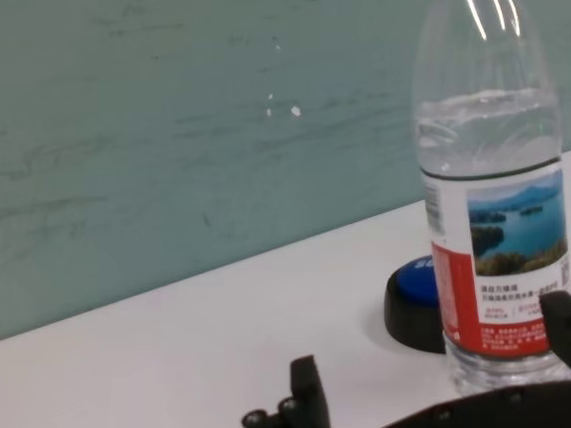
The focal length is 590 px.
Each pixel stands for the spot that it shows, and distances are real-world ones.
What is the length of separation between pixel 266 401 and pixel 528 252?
0.171m

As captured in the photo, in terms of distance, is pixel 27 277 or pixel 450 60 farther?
pixel 27 277

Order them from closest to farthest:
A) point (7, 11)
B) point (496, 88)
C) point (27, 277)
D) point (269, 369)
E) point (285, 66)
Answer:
1. point (496, 88)
2. point (269, 369)
3. point (7, 11)
4. point (27, 277)
5. point (285, 66)

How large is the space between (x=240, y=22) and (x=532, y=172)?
1.104ft

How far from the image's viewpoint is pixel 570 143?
2.254ft

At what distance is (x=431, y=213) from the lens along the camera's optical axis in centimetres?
27.6

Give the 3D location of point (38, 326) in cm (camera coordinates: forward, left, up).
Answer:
(51.0, 21.0, -9.6)

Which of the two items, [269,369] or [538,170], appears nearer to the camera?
[538,170]

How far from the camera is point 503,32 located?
0.797ft

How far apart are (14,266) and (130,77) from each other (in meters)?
0.180

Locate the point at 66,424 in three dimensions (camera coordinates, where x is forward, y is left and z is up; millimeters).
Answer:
(363, 132, -128)

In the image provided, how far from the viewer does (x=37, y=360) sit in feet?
1.479

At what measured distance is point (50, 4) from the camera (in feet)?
1.505

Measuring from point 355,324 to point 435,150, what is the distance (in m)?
0.182

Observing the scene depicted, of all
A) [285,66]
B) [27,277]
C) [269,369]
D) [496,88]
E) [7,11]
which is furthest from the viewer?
[285,66]

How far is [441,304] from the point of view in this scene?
0.296 metres

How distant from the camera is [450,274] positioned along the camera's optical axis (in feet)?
0.907

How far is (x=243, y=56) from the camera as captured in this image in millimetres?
524

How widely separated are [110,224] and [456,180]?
0.341 metres

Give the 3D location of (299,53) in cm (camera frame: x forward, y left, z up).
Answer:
(54.2, -1.3, 14.4)

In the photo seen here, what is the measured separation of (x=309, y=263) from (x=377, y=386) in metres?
0.202

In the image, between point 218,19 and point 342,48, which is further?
point 342,48

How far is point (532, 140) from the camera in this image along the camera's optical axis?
0.245 meters
